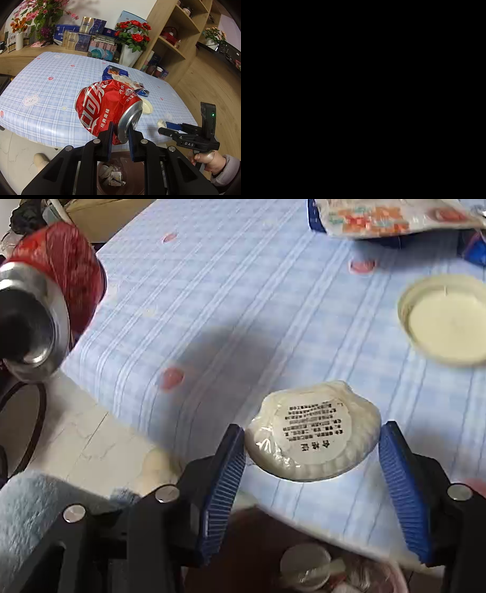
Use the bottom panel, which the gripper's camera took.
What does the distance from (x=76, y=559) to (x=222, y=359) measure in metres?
0.229

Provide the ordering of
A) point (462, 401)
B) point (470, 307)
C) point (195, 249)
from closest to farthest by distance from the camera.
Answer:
point (462, 401) < point (470, 307) < point (195, 249)

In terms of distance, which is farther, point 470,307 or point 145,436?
point 145,436

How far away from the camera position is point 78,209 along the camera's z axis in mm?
1277

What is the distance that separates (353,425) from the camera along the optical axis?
0.370ft

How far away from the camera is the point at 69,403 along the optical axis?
1165mm

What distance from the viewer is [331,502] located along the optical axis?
191 mm

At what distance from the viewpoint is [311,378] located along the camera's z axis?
0.234 meters

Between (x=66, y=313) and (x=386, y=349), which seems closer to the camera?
(x=66, y=313)

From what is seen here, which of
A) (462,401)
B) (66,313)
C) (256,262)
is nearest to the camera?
(66,313)

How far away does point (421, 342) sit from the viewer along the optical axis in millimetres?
210

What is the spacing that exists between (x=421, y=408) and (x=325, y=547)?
1.269ft

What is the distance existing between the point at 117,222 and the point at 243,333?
1219mm

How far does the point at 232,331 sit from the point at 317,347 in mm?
84

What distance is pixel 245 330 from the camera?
286 millimetres

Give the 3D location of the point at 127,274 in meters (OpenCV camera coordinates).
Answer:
(-0.179, -0.172, 0.445)

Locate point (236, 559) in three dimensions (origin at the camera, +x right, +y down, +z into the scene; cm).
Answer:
(-2.0, 23.7, 43.3)

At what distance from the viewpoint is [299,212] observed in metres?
0.369

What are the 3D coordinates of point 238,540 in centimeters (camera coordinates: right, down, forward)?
(-1.3, 19.7, 41.7)

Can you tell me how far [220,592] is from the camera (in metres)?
0.401

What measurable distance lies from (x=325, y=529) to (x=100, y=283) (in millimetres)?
221

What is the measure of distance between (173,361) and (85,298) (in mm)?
120

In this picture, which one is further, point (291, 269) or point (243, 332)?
point (291, 269)
